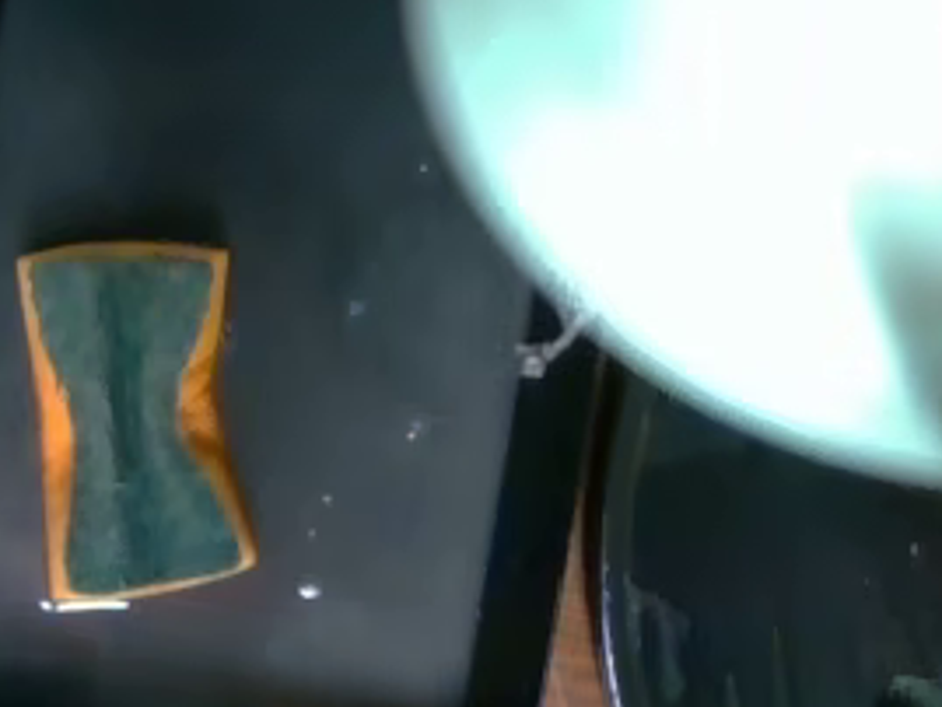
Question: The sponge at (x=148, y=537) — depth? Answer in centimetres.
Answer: 29.8 centimetres.

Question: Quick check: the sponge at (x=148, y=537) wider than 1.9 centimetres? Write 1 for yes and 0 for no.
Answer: 1

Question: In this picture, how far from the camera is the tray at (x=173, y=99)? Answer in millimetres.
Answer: 327 millimetres.

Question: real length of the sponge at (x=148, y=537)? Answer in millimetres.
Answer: 92 millimetres.

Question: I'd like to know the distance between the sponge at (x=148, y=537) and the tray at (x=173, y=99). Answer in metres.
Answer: 0.124 metres.

